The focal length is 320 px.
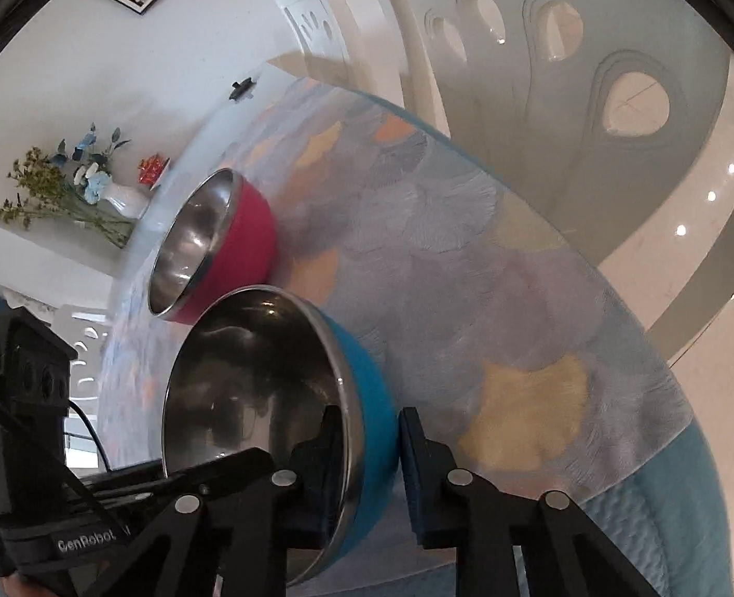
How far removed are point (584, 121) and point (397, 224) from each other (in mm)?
142

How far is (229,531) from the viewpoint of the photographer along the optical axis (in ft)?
0.185

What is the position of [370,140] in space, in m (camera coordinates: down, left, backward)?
(-0.124, -0.003, -0.229)

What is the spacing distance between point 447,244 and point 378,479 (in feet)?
0.372

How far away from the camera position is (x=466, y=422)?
12.0 cm

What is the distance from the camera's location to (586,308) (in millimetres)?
107

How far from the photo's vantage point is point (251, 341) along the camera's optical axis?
14.6 centimetres

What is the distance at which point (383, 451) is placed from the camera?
0.092 meters

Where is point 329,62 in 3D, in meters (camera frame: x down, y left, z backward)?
(-0.459, 0.069, -0.493)

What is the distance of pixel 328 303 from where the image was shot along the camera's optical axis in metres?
0.188

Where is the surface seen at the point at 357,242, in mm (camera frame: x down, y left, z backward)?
(-34, 6, -193)

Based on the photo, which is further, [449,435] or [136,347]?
[136,347]

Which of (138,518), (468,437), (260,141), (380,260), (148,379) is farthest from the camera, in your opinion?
(260,141)

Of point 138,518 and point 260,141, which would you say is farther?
point 260,141

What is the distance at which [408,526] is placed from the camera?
0.376 ft

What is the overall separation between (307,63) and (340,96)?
1.417ft

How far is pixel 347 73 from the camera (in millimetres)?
458

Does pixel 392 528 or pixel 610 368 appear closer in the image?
pixel 610 368

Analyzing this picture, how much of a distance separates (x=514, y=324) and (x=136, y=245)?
87.5cm

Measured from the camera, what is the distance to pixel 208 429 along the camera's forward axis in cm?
14.4

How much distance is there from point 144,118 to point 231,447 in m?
0.980

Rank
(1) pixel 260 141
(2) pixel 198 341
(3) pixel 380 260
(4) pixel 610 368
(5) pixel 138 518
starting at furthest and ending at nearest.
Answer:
(1) pixel 260 141 → (3) pixel 380 260 → (2) pixel 198 341 → (4) pixel 610 368 → (5) pixel 138 518

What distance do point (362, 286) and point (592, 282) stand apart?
0.117m
